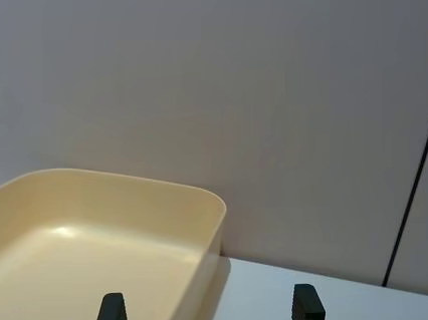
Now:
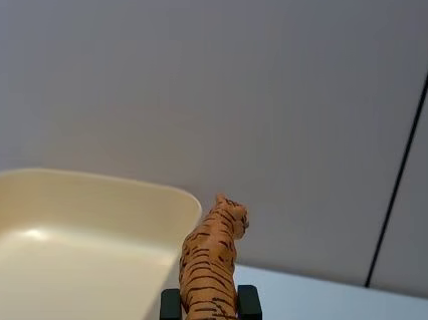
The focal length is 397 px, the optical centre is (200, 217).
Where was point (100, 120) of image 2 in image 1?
[131, 124]
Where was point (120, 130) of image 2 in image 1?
[149, 133]
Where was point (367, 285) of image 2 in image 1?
[384, 284]
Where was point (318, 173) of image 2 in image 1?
[339, 175]
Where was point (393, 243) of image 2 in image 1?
[410, 243]
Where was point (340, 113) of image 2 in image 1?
[361, 118]
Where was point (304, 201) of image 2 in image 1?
[325, 202]
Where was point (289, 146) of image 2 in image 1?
[312, 150]
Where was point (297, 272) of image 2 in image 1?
[316, 271]
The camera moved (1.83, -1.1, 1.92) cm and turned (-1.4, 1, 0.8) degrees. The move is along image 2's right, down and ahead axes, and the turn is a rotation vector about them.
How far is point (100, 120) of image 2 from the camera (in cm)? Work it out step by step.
In image 1: (131, 124)
Lens distortion: small
With the camera's turn undone = (131, 124) rotated by (1.4, -1, -0.8) degrees = (122, 114)
Parallax in x = 122 - 100 = 22 px
Pixels from centre = 122 - 200 = -78 px
Depth = (focal length * move right - pixels from centre * move ahead) / parallax = (397 * 1.83 - (-78) * 1.92) / 22 = (726.51 - (-149.76)) / 22 = 876.27 / 22 = 39.8 cm
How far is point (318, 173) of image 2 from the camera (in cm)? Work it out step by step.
In image 1: (339, 175)
Lens distortion: small
With the camera's turn undone = (339, 175) rotated by (1.4, -1, -0.8) degrees = (331, 164)
Parallax in x = 331 - 318 = 13 px
Pixels from centre = 331 - 200 = 131 px
Depth = (focal length * move right - pixels from centre * move ahead) / parallax = (397 * 1.83 - 131 * 1.92) / 13 = (726.51 - 251.52) / 13 = 474.99 / 13 = 36.5 cm
